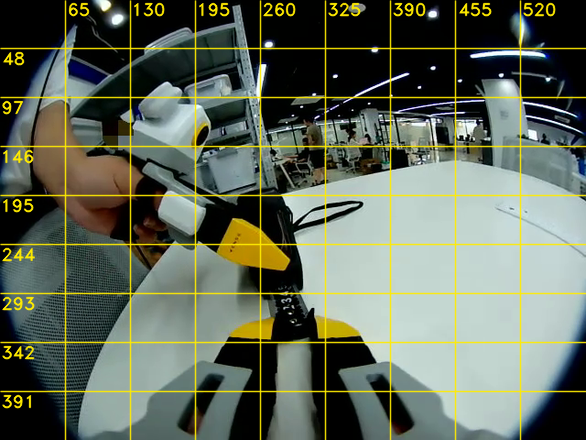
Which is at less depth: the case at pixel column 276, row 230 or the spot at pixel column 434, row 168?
The case at pixel column 276, row 230.
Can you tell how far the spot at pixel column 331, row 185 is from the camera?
Roughly 21.3 inches.
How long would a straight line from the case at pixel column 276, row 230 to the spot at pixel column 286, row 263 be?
Roughly 1.1 inches.
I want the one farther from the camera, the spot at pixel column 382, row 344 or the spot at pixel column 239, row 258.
The spot at pixel column 239, row 258.
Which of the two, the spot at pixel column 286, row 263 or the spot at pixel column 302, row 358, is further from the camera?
The spot at pixel column 286, row 263.
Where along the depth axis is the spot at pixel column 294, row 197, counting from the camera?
Roughly 19.2 inches.
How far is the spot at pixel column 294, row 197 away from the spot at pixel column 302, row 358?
Roughly 16.5 inches.
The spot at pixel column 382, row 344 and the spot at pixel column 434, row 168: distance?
Roughly 27.9 inches.
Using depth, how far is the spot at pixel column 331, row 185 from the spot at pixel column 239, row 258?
Roughly 17.9 inches.
